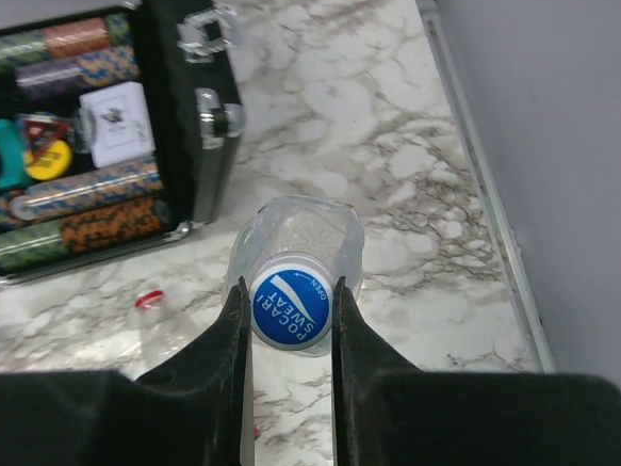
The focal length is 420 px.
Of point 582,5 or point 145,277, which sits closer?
point 582,5

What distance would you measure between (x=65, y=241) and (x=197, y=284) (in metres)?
0.140

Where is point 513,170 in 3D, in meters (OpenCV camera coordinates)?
(0.248, -0.077, 0.505)

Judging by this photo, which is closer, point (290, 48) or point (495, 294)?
point (495, 294)

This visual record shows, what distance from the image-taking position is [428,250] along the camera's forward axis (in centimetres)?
48.8

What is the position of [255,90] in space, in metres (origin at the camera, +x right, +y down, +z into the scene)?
(-0.070, -0.179, 0.530)

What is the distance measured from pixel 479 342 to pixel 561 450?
47.9 centimetres

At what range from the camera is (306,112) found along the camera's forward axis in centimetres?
52.5

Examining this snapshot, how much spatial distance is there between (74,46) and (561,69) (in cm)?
52.8

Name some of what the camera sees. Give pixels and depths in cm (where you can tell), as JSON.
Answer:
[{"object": "blue cap", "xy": [290, 304], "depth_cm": 12.9}, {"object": "upright clear bottle", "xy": [301, 227]}]

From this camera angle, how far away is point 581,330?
445 millimetres

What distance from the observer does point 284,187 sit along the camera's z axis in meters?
0.500

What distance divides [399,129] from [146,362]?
0.401 meters

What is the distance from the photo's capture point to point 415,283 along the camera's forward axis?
18.83 inches

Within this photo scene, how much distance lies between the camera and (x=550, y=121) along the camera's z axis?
0.433 metres

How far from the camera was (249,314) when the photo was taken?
4.63 inches

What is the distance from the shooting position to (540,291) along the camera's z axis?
1.626ft

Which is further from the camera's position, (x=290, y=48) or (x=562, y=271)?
(x=290, y=48)
